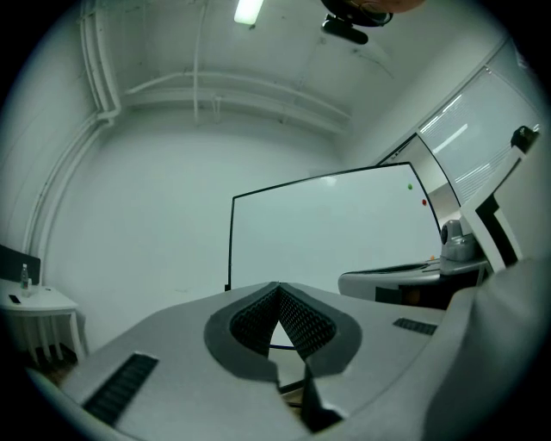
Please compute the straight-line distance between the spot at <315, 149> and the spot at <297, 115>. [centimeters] Roughly 67.5 cm
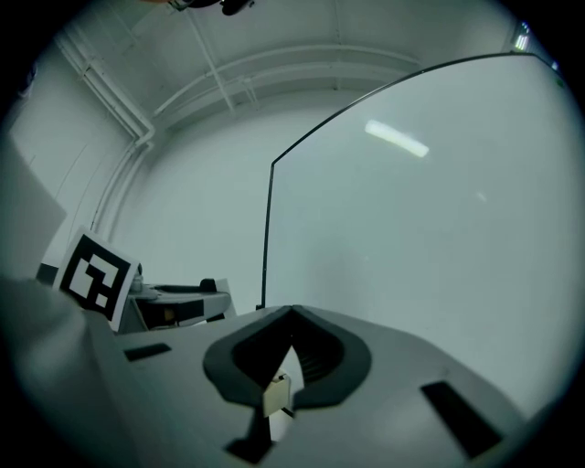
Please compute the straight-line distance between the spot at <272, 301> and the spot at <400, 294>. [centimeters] Roughly 31.6 cm
